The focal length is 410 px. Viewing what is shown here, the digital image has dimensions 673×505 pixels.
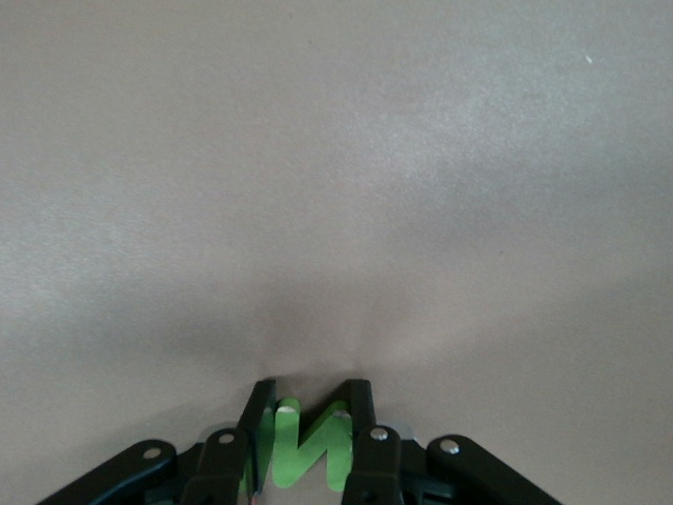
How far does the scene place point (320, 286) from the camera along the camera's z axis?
157 mm

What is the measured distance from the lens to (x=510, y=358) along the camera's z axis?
0.523ft

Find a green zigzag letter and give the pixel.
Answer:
(305,447)

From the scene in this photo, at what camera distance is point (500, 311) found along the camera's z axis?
0.519ft

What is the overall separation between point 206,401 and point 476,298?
0.113 m

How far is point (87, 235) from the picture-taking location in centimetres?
15.5

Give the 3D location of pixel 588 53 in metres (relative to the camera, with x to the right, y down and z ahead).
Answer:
(0.094, -0.076, 0.152)

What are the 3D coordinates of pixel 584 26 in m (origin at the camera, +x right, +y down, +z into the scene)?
(0.092, -0.085, 0.151)

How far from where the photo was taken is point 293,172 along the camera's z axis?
0.154m

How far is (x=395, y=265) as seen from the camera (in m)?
0.157

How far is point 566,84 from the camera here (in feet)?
0.501

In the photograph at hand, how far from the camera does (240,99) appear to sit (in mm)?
152

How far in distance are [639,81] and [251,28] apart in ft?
0.485

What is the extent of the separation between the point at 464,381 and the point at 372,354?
0.124ft

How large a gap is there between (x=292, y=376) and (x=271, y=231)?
0.186 feet
